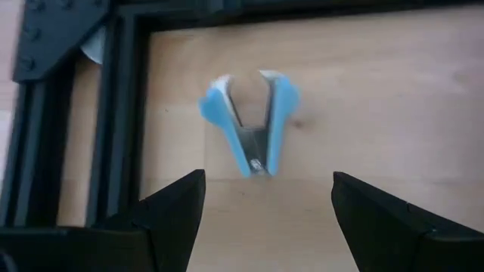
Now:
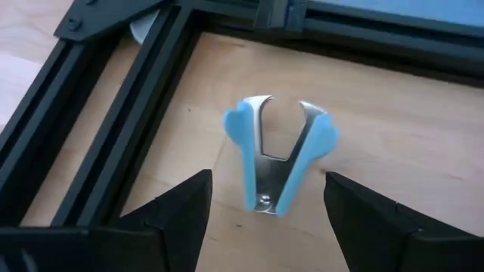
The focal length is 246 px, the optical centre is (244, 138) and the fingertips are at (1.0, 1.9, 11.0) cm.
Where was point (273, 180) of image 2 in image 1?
[258, 146]
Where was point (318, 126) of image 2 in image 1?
[280, 89]
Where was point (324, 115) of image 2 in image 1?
[283, 77]
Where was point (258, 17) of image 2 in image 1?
[198, 5]
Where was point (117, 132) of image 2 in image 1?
[109, 151]
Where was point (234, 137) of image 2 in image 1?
[213, 120]
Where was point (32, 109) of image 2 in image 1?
[22, 148]
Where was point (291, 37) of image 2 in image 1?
[234, 14]
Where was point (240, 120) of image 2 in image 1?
[213, 105]
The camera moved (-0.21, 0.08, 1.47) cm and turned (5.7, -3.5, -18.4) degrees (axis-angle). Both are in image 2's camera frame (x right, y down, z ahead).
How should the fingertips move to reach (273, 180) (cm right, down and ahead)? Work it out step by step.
In image 1: (258, 146)
Lens distortion: small
With the camera's turn undone = (258, 146) rotated by (-5.7, 3.5, 18.4) degrees = (266, 177)
Disparity in x = 266 − 273 = -7 px, too small to triangulate
Depth ≈ 11.2 cm
Right of the camera = (x − centre x) × depth / focal length = (273 − 244) × 11.2 / 246 = 1.3 cm
Down from the camera = (y − centre y) × depth / focal length = (180 − 138) × 11.2 / 246 = 1.9 cm
Offset = (right, down, depth) − fingertips = (1.3, 1.9, 11.2) − (1.0, 1.9, 11.0) = (0.3, 0.0, 0.2) cm
Between the fingers? yes
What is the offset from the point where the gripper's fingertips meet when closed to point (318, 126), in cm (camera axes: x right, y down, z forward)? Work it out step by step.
In image 1: (280, 89)
Lens distortion: small
With the camera's turn undone = (280, 89) rotated by (-5.7, 3.5, 18.4) degrees = (305, 129)
Disparity in x = 305 − 318 = -13 px
Pixels from centre = 305 − 244 = 61 px
Depth = (focal length × move right − pixels from centre × move ahead) / disparity = (246 × (-0.21) − 61 × 1.47) / (-13) = (-51.66 − 89.67) / (-13) = -141.33 / (-13) = 10.9 cm
Right of the camera = (x − centre x) × depth / focal length = (318 − 244) × 10.9 / 246 = 3.3 cm
Down from the camera = (y − centre y) × depth / focal length = (126 − 138) × 10.9 / 246 = -0.5 cm
Offset = (right, down, depth) − fingertips = (3.3, -0.5, 10.9) − (1.0, 1.9, 11.0) = (2.3, -2.4, -0.1) cm
Between the fingers? no
